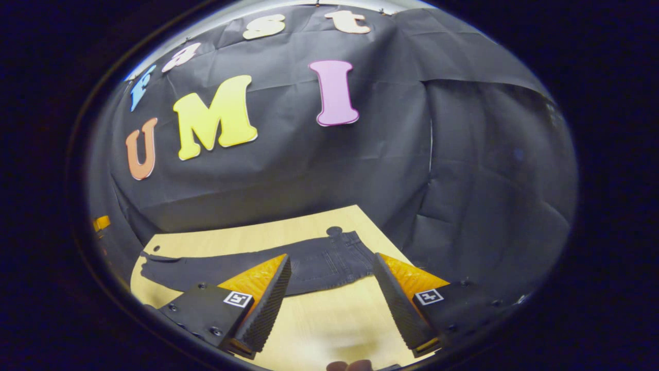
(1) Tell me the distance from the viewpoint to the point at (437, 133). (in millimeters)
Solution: 585 millimeters
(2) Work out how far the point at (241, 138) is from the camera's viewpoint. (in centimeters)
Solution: 48.0 centimeters
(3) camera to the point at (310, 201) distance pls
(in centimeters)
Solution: 65.1 centimeters
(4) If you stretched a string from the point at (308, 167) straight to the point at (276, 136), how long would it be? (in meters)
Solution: 0.169 meters
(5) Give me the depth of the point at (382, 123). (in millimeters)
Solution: 587 millimeters
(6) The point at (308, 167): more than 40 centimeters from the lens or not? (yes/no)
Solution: yes
